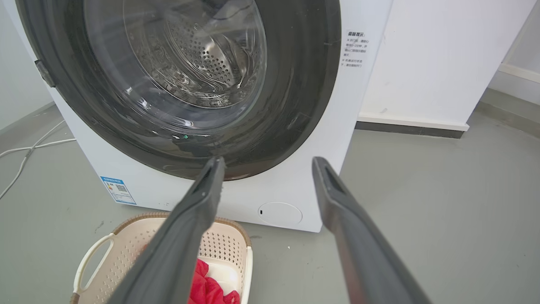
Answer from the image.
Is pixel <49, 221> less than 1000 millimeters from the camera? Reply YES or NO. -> YES.
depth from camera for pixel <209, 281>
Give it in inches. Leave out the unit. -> 19.6
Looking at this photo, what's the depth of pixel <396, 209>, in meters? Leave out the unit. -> 0.698
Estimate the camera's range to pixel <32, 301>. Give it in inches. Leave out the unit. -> 18.2
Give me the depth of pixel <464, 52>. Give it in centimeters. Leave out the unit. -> 79.7
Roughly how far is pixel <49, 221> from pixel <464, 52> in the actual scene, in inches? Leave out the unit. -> 59.2
